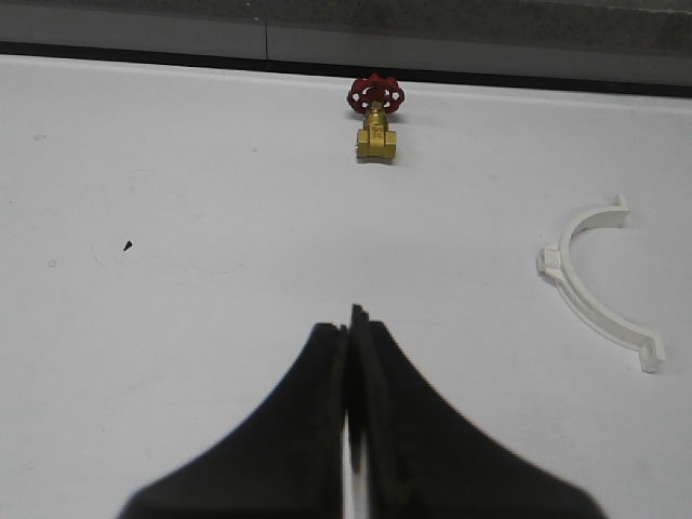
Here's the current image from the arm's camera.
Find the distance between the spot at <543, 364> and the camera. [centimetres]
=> 36.0
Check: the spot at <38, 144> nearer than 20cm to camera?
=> No
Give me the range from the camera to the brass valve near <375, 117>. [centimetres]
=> 47.0
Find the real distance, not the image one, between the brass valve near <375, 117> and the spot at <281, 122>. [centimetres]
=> 9.0
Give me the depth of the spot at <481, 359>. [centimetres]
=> 35.9
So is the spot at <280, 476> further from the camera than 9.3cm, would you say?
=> No
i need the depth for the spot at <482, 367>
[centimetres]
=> 35.6
